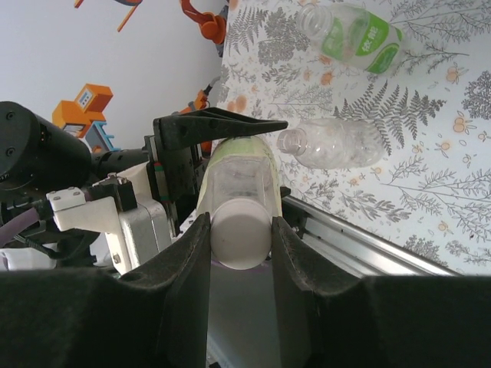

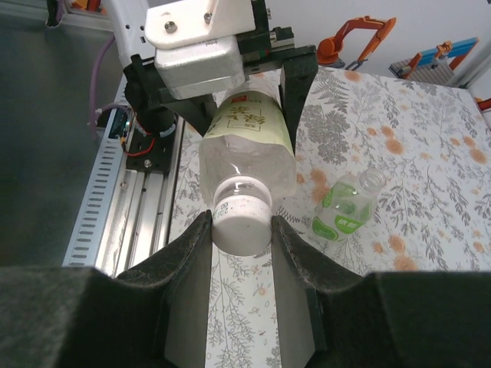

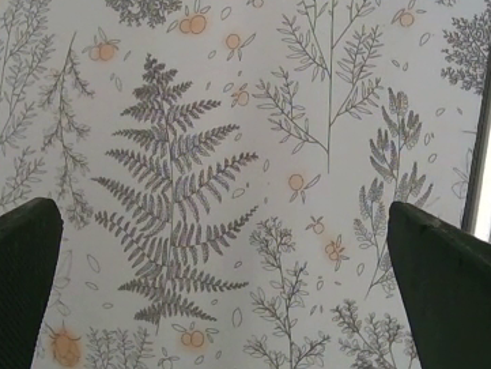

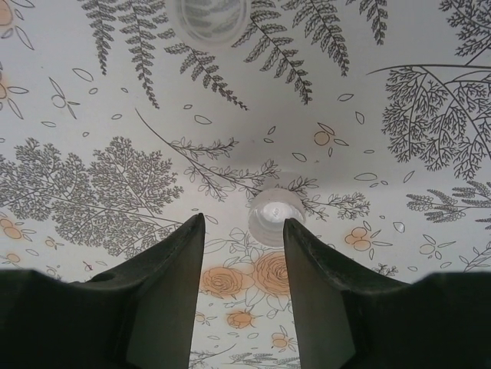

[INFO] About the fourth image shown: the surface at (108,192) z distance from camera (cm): 17
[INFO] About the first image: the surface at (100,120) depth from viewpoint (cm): 67
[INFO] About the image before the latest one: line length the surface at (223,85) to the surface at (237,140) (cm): 3
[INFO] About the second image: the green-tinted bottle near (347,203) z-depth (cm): 39
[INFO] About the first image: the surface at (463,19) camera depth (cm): 33
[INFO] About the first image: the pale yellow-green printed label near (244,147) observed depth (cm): 21
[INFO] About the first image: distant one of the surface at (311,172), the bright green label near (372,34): surface at (311,172)
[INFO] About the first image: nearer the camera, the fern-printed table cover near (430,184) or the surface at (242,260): surface at (242,260)
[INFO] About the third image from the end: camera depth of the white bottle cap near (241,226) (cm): 14
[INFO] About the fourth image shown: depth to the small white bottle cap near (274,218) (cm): 17
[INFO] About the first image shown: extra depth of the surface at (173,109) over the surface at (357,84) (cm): 32
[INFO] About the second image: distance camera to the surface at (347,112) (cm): 66
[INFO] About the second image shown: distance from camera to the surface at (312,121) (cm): 62
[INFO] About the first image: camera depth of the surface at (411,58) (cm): 38
